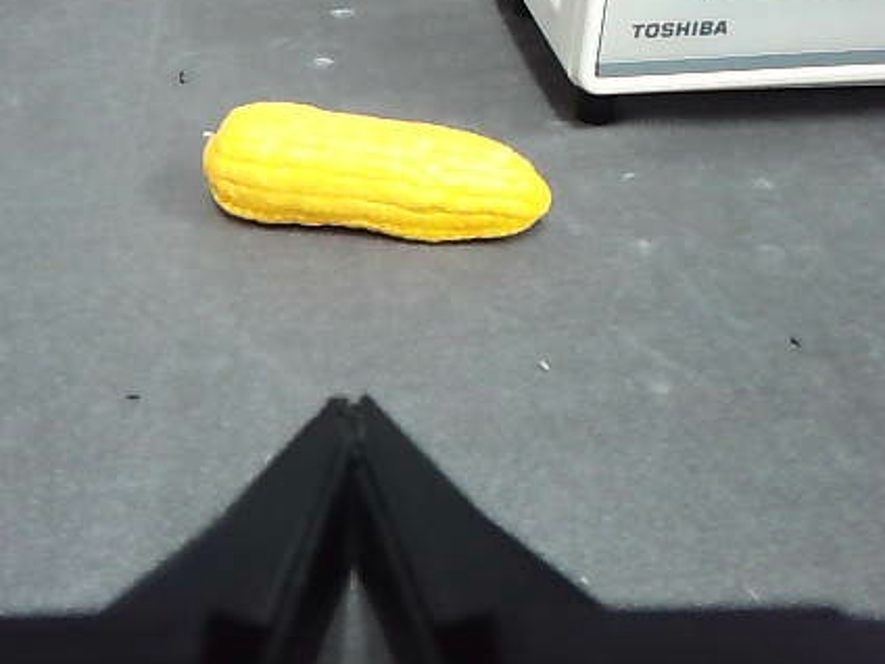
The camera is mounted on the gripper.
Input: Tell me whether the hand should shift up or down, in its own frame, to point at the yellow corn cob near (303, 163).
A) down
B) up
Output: A) down
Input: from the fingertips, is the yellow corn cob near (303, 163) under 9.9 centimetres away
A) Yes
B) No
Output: B) No
